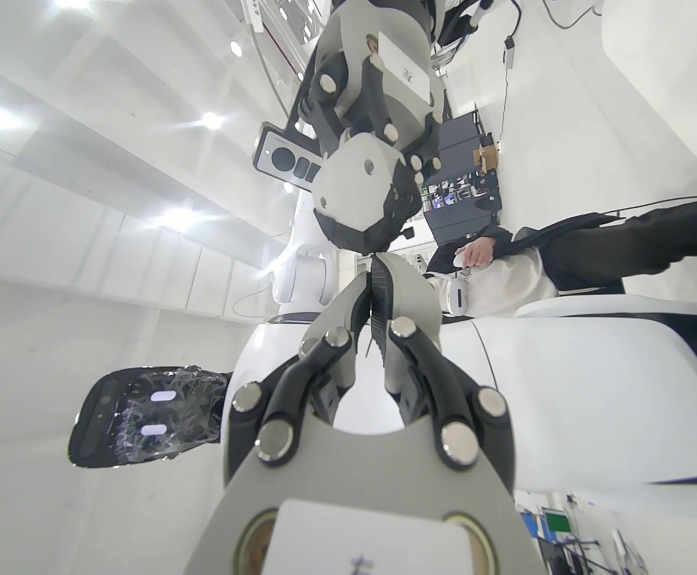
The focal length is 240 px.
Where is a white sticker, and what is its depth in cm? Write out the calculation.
Position in the image: (316, 538)
Endpoints: (272, 537), (468, 537)
Apparent span = 468 - 272 = 196 px
Real span ~ 3.6 cm
Distance from the camera = focal length * real span / apparent span = 240 * 3.6 / 196 = 4.4 cm
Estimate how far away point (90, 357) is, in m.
3.490
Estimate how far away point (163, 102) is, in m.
3.822
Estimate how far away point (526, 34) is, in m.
2.232
